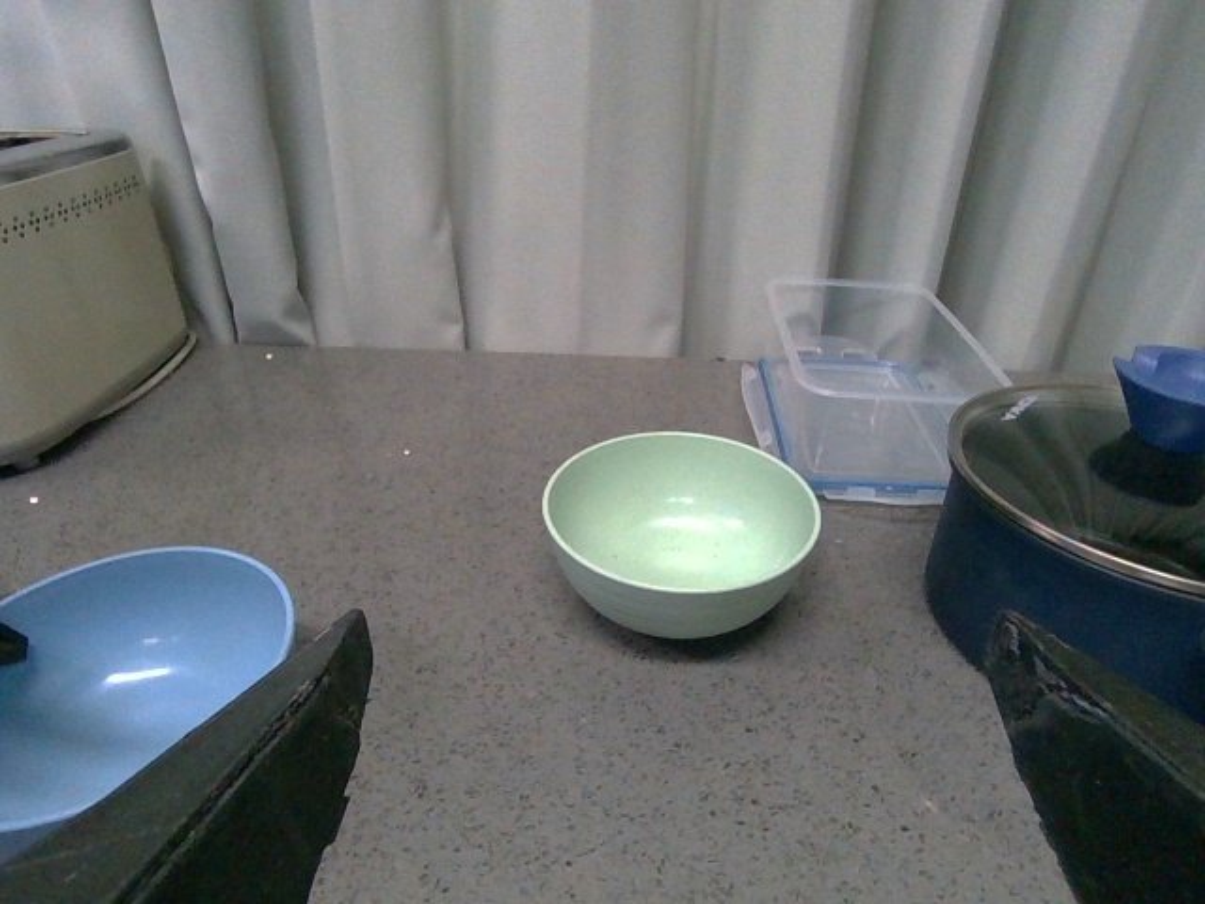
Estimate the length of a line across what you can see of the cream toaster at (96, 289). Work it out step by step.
Real span ~ 21.2 cm
Edge pixels: (96, 132), (96, 419)
Span in pixels = 419 - 132 = 287 px
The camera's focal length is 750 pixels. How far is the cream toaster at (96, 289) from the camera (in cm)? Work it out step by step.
Depth = focal length * real span / span in pixels = 750 * 21.2 / 287 = 55.4 cm
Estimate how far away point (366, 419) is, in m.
0.571
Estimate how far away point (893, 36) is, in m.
0.557
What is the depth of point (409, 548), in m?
0.431
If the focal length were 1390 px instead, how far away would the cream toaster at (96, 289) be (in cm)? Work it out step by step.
Depth = focal length * real span / span in pixels = 1390 * 21.2 / 287 = 102.7 cm
